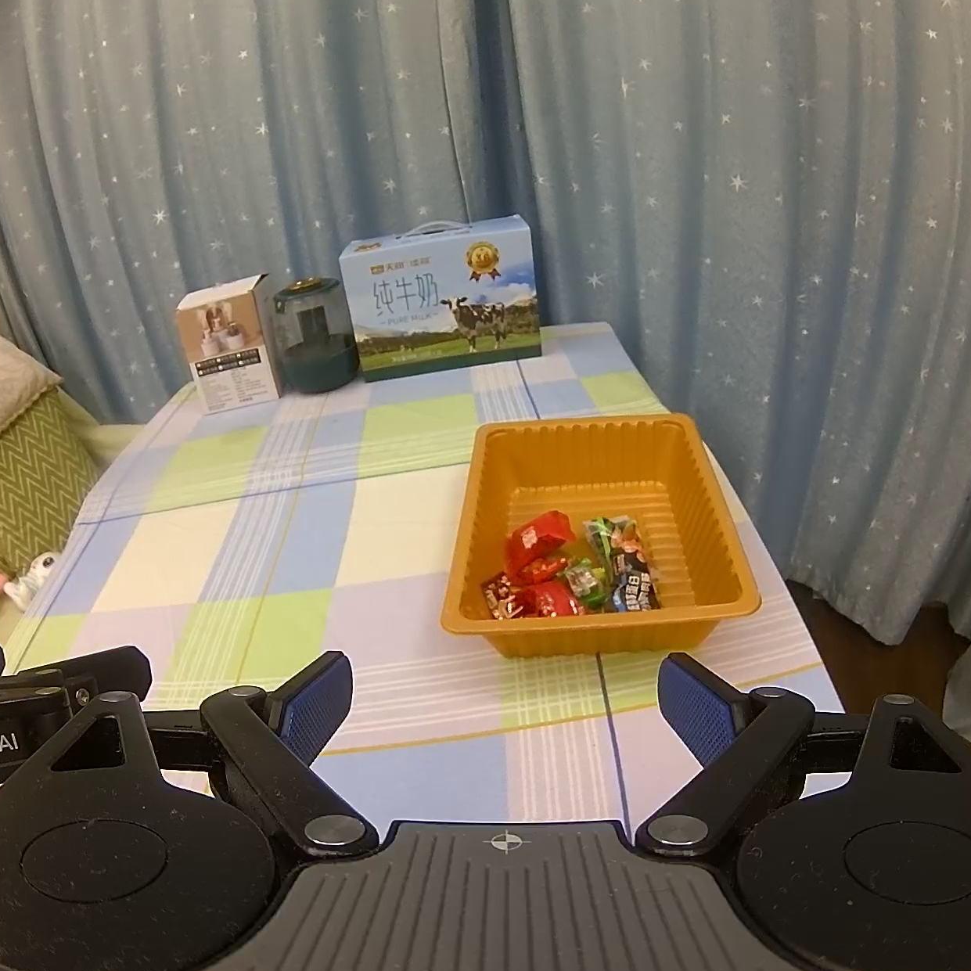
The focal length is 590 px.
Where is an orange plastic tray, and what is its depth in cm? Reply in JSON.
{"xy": [644, 469], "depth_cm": 59.2}
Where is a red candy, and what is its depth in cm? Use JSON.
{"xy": [548, 532], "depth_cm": 49.8}
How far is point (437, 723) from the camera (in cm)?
40.4
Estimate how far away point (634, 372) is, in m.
0.809
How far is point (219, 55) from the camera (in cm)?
78.5
